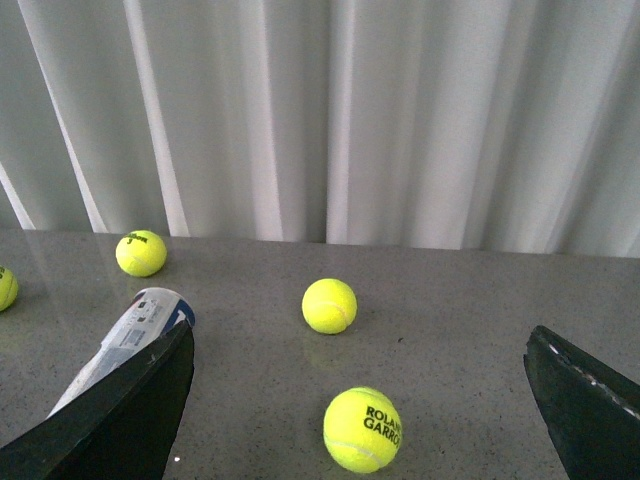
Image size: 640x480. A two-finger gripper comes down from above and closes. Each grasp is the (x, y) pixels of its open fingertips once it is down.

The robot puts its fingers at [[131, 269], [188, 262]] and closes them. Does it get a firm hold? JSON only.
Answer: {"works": false, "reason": "misses"}

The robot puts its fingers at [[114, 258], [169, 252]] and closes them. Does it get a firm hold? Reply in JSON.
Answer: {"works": true}

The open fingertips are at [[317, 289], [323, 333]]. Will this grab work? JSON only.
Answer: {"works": true}

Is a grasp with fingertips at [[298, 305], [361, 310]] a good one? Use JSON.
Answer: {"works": true}

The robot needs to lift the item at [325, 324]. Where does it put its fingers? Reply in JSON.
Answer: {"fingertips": [[296, 301], [363, 316]]}

